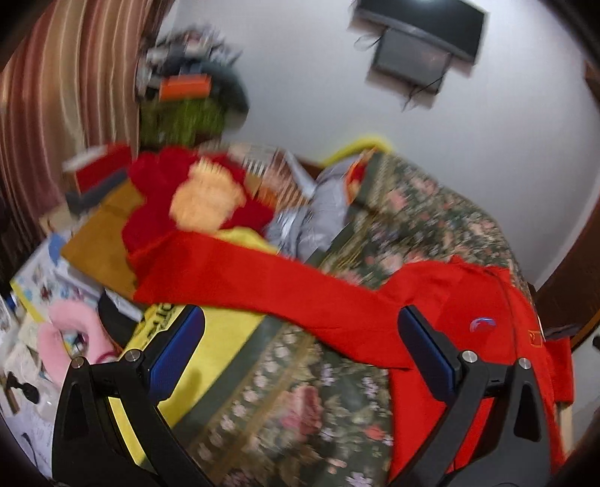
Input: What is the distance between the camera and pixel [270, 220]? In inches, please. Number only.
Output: 17.6
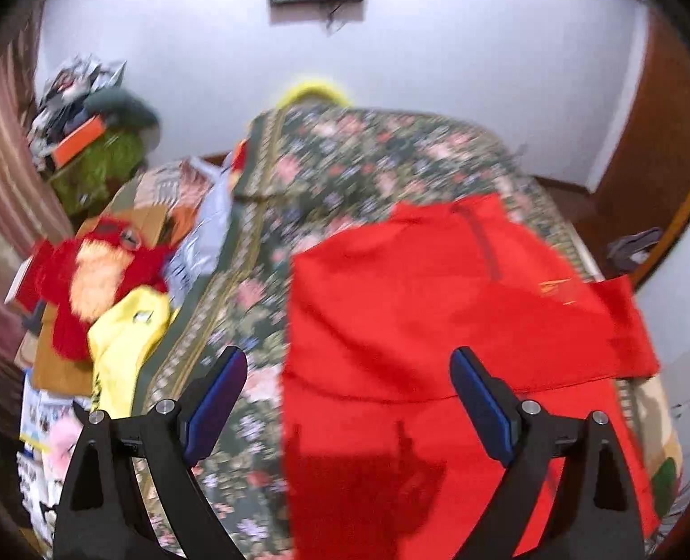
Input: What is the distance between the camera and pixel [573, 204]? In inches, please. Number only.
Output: 56.3
